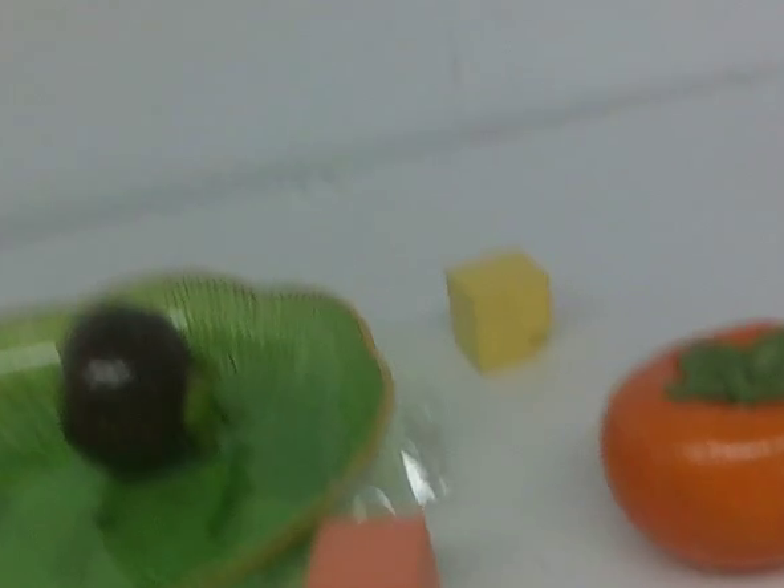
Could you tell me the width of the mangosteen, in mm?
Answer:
Roughly 57 millimetres.
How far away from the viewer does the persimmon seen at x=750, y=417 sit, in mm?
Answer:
About 354 millimetres from the camera.
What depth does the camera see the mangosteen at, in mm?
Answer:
I'd estimate 469 millimetres.
